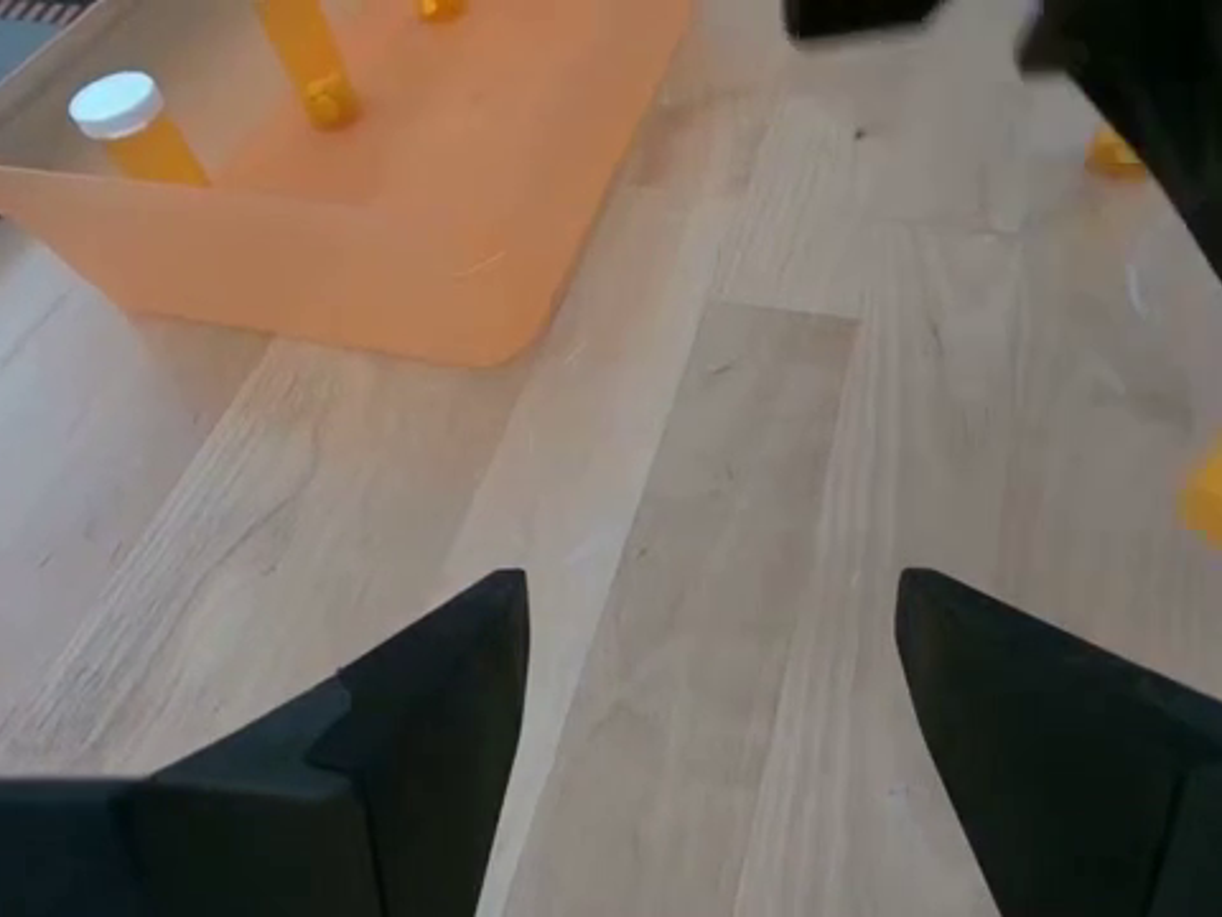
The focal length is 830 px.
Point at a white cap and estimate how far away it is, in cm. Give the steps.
Pixel: (118, 100)
Opposite edges: (77, 125), (157, 86)
Apparent size = √((157 - 77)² + (125 - 86)²) = 89 px
Physical size ≈ 2.6 cm
Distance = focal length × physical size / apparent size = 830 × 2.6 / 89 = 24.2 cm
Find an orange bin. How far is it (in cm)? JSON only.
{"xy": [385, 233], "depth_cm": 20.8}
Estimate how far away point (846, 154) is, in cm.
29.7
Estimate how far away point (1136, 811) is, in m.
0.063
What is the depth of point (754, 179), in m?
0.295
